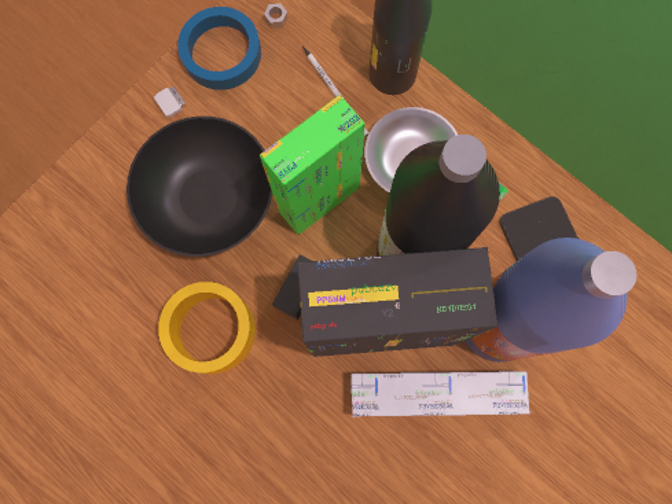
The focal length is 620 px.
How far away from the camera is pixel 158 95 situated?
0.77 metres

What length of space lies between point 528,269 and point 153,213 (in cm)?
44.1

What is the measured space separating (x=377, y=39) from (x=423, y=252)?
0.28 metres

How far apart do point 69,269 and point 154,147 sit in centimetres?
17.8

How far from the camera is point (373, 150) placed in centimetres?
74.6

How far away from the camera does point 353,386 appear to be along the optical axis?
0.66 metres

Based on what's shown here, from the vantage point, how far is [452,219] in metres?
0.47

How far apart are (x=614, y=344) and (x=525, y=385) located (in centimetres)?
13.0

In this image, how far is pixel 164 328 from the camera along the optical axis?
0.67 meters

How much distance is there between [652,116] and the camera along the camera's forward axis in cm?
112.7

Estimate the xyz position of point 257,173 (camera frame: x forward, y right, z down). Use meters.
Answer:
(0.733, -0.093, -0.092)

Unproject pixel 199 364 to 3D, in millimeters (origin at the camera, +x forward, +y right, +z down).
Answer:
(659, -146, 121)

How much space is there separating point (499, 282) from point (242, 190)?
1.115 ft

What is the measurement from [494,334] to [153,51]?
61.22 inches

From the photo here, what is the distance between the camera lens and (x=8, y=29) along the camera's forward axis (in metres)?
1.83

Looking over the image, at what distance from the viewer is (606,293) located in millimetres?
407

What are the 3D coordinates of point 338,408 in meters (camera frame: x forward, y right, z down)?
(0.694, 0.003, 0.177)

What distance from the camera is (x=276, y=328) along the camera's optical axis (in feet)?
2.35
